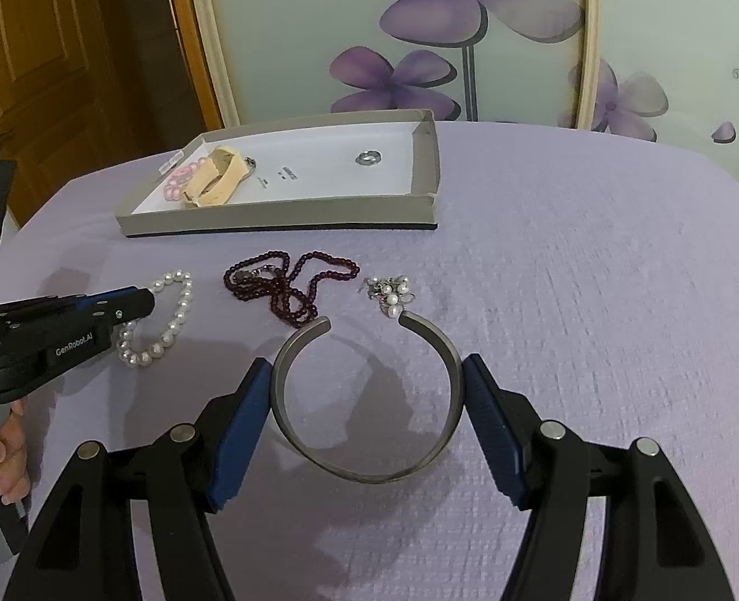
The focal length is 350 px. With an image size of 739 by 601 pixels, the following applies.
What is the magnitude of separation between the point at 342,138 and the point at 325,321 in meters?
0.296

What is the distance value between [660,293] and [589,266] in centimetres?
5.9

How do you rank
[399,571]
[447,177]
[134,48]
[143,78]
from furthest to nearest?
[143,78] > [134,48] > [447,177] > [399,571]

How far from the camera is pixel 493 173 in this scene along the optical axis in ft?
0.933

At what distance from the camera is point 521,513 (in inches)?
4.49

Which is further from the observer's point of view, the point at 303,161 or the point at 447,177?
the point at 303,161

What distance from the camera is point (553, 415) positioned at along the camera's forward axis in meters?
0.141

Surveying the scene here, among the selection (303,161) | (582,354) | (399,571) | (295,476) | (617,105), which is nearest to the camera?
(399,571)

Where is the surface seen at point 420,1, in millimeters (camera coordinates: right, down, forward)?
(100, -571, 486)

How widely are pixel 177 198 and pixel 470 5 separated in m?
0.634

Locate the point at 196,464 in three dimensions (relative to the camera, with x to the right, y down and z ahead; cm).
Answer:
(-3.9, 3.9, 6.7)

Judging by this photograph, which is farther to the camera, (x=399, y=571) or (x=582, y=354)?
(x=582, y=354)

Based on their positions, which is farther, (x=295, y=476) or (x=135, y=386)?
(x=135, y=386)

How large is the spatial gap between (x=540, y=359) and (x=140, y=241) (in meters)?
0.333

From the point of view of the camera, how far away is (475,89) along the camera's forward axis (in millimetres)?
616

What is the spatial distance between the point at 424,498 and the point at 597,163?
13.86 inches

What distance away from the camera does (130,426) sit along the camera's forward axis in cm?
15.3

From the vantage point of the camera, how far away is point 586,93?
1.817 feet

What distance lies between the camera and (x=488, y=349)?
0.170 m

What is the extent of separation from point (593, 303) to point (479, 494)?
13.0 centimetres

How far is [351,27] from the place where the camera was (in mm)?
541

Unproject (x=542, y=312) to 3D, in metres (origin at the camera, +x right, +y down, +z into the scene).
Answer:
(0.097, 0.008, 0.180)

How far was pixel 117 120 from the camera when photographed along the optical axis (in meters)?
1.219
